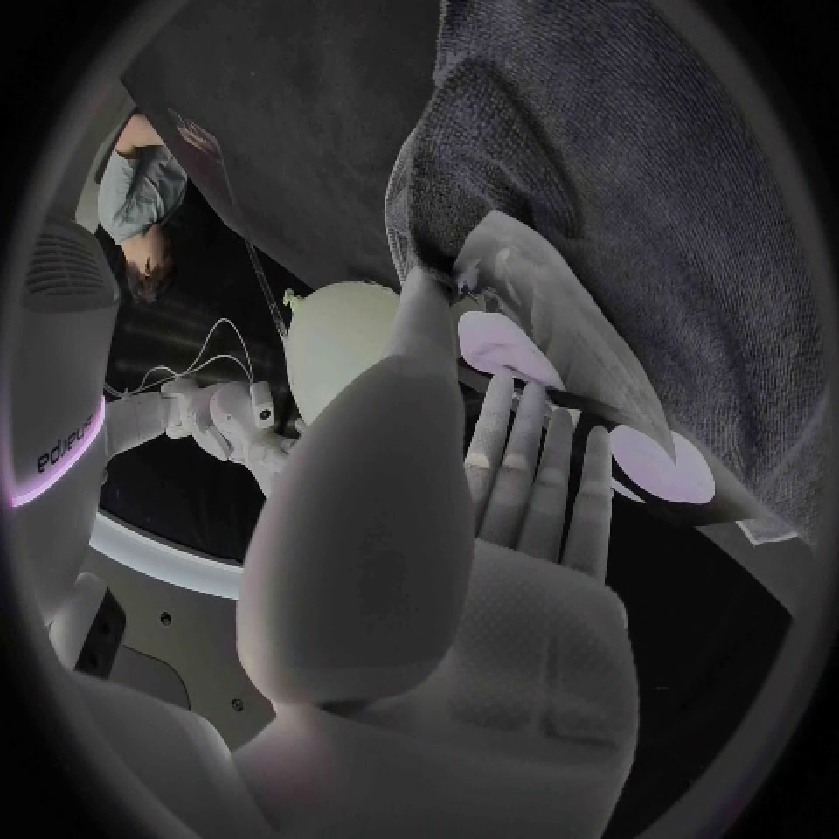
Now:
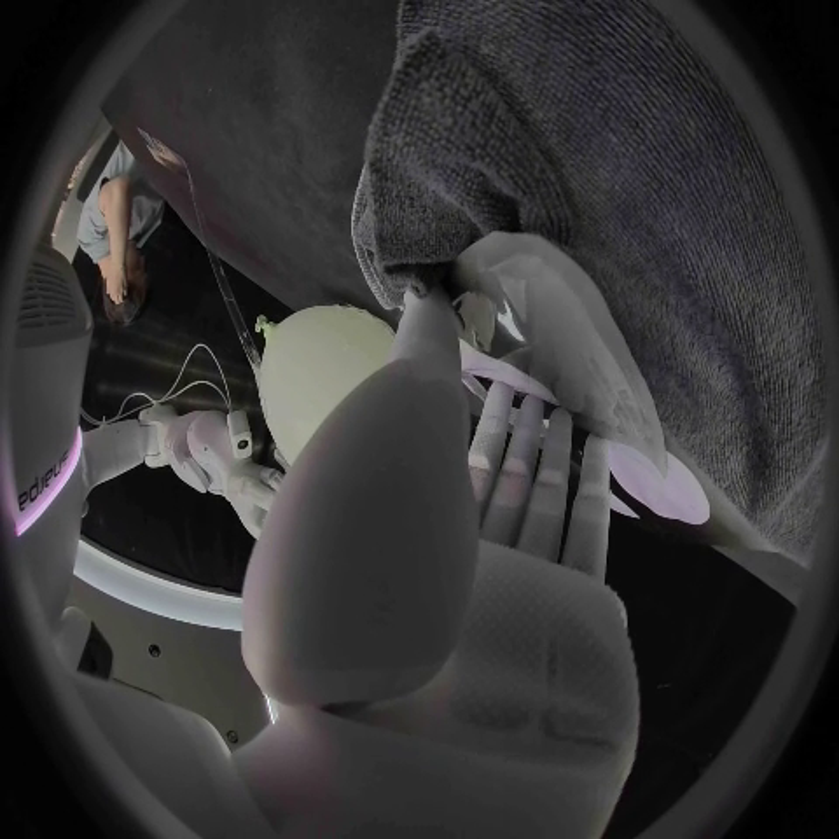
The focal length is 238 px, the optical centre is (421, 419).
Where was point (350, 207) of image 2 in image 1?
[384, 188]
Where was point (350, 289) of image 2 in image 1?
[375, 267]
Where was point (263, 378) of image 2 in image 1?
[289, 348]
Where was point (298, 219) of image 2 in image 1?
[329, 198]
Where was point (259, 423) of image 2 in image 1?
[278, 397]
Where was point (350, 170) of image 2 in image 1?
[386, 154]
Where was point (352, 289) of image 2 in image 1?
[377, 267]
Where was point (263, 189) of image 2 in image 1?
[296, 169]
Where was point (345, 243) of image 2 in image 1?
[374, 222]
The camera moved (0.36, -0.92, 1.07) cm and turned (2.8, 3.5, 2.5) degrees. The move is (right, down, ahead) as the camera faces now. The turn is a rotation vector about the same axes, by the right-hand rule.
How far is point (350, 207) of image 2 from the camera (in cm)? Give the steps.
Same point in image 1: (384, 188)
Lens distortion: too large to triangulate
Depth ~ 9.9 cm
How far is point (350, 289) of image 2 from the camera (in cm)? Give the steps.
Same point in image 1: (375, 267)
Lens distortion: too large to triangulate
Depth ~ 20.6 cm
